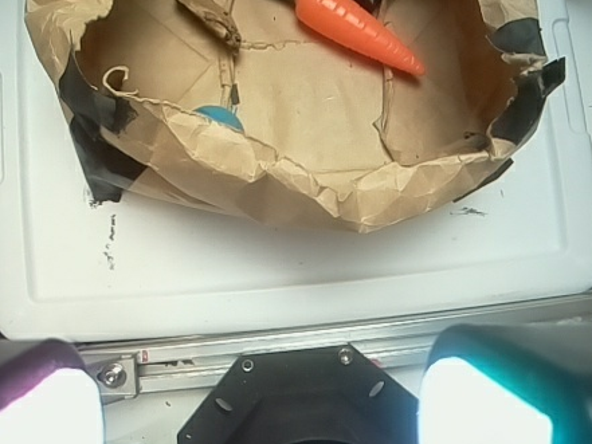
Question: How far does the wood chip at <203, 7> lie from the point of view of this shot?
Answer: Roughly 10.6in.

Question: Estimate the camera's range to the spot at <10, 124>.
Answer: Roughly 10.8in.

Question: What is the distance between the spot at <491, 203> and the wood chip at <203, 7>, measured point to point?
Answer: Roughly 8.9in.

